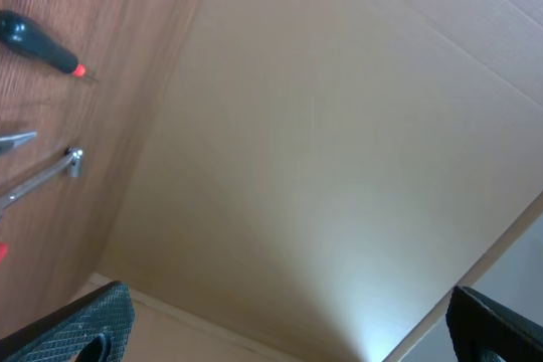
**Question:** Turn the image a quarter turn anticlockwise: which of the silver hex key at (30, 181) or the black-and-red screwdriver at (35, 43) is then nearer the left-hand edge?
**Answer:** The black-and-red screwdriver.

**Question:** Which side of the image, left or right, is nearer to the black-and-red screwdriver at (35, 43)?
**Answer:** Left.

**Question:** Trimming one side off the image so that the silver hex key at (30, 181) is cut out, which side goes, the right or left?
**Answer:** Left.

